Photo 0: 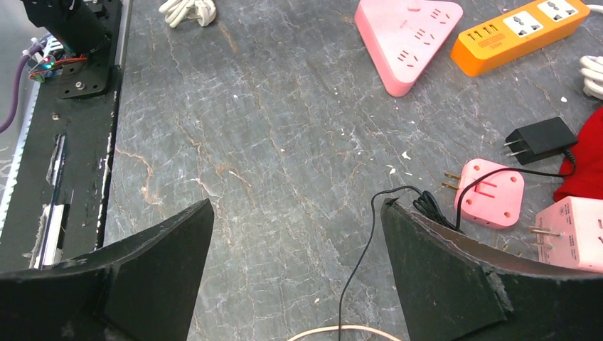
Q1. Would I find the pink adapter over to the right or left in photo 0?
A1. Right

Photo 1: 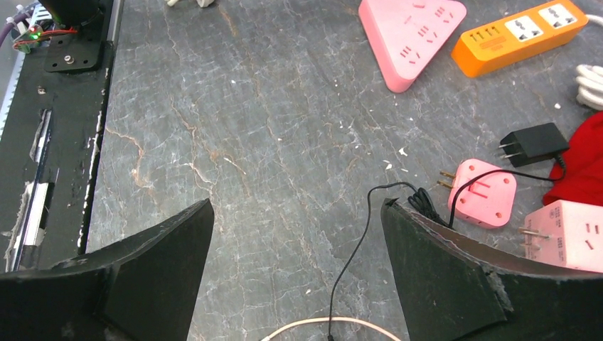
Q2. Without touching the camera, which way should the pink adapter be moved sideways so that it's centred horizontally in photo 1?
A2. Left

